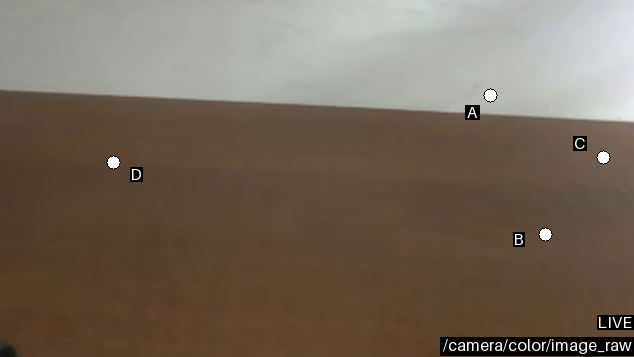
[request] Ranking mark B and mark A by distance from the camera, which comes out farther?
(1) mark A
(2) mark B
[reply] 1
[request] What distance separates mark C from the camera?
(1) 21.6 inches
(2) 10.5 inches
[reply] 1
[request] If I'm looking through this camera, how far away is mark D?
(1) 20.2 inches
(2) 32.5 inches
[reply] 1
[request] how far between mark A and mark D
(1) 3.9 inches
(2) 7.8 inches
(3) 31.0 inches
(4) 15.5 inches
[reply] 4
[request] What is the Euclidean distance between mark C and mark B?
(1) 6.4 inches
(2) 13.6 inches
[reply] 1
